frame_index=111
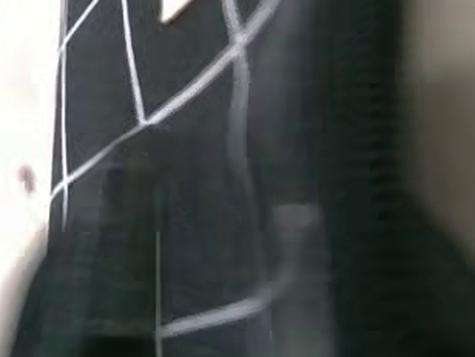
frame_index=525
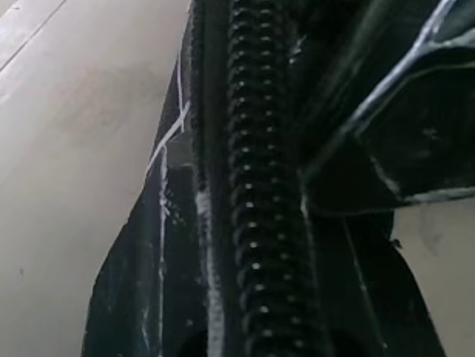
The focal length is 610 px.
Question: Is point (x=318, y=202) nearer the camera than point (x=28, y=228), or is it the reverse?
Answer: point (x=318, y=202)

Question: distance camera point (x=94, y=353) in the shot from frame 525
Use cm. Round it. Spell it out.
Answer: six centimetres

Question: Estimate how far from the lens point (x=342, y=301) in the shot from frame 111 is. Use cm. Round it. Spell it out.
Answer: seven centimetres

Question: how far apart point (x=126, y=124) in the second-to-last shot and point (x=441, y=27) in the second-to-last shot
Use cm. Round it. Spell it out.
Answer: seven centimetres

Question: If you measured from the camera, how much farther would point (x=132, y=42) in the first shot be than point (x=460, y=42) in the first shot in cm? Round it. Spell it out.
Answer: five centimetres

